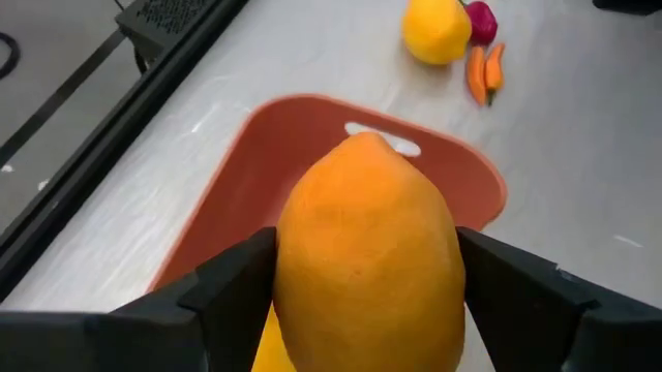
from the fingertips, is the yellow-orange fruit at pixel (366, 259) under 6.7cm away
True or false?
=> true
